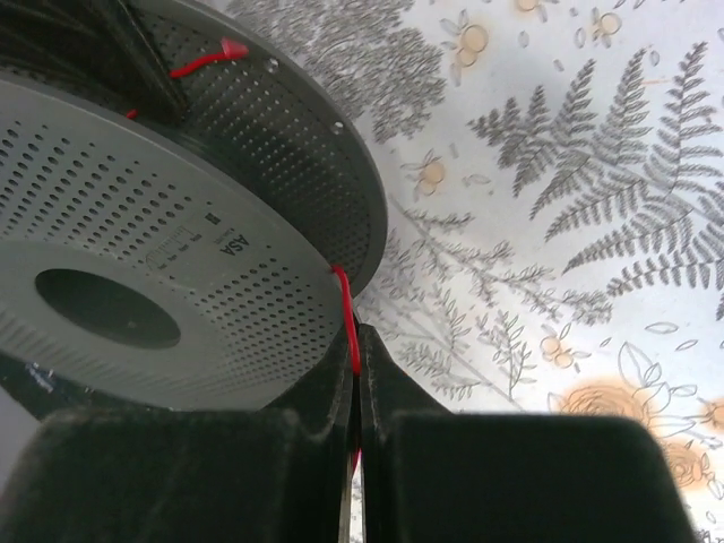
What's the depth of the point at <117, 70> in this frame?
13.5 cm
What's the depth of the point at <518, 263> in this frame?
21.7 cm
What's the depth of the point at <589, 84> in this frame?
18.3 cm
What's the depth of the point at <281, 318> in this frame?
14.8 cm
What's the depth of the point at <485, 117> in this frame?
20.0 cm
